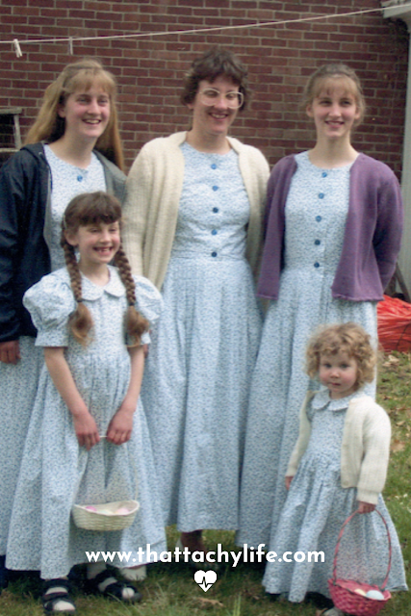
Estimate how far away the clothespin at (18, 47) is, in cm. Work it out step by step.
Edges: (14, 38), (20, 57)
Real size ≈ 16.3 cm
Size in the image = √((20 − 14)² + (57 − 38)²) = 20 px
Focal length ≈ 870 px
Depth = focal length × real size ÷ size in the image = 870 × 16.3 ÷ 20 = 709.0 cm
